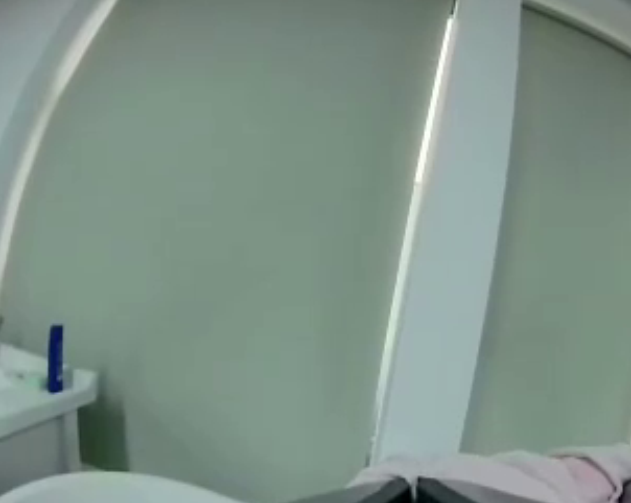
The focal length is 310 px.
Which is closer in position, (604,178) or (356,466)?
(356,466)

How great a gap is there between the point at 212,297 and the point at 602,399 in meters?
1.33

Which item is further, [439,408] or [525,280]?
[525,280]

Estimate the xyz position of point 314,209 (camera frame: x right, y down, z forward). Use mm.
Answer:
(-5, -123, 972)

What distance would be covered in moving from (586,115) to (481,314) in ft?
3.14

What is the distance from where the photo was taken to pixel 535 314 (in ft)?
2.64

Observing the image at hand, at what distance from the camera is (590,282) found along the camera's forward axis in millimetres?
793

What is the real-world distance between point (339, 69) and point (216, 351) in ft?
3.23

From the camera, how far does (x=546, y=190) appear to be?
2.906 feet

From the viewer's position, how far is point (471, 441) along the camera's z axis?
748 mm

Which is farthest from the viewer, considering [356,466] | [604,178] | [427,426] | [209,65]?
[209,65]

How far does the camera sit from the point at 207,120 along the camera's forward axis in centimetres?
110.0

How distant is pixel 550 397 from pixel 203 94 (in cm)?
155.2

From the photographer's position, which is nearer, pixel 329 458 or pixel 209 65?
pixel 329 458

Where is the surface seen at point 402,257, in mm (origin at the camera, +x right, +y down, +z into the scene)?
(247, 13, 901)

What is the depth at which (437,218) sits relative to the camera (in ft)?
2.54

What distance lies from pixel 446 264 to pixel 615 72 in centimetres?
129.6

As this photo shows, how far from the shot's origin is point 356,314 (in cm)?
88.5

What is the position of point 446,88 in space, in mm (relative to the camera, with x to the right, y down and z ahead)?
(352, -500, 870)

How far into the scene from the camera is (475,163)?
796 mm

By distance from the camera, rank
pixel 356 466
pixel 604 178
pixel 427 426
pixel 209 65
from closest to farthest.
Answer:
1. pixel 427 426
2. pixel 356 466
3. pixel 604 178
4. pixel 209 65

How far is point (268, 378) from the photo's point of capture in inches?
34.79

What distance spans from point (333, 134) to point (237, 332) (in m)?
0.67
